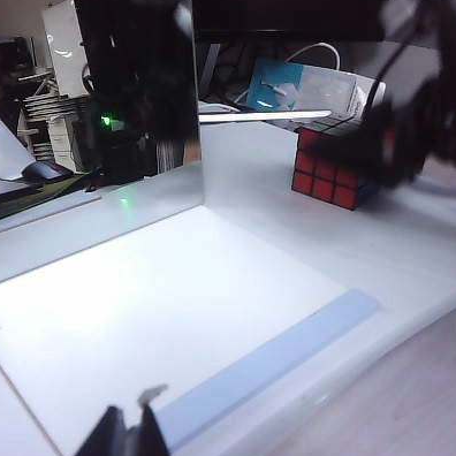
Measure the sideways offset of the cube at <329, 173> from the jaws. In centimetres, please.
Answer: The lateral shift required before the jaws line up with the cube at <329, 173> is 12 cm to the right.
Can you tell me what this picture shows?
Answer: A close view of a white desktop with a pale blue strip along the edge of a white surface, a puzzle cube with a red face toward the back, and dark gripper tips at the bottom edge.
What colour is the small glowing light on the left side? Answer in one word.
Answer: Green
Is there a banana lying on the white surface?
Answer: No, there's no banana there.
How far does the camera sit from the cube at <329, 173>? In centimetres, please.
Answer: In camera coordinates, the cube at <329, 173> has a depth of 42 cm.
